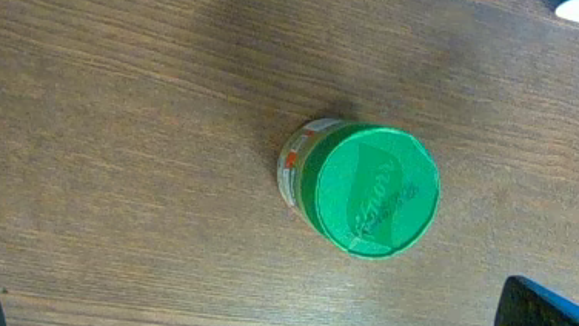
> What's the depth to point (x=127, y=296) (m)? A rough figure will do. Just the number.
0.31
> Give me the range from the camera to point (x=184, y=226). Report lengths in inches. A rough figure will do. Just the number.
12
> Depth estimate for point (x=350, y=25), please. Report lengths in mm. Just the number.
322
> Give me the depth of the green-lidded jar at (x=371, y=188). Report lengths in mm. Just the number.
249
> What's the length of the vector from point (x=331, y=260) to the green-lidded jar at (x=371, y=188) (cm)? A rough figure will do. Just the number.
11
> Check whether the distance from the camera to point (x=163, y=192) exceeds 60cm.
no
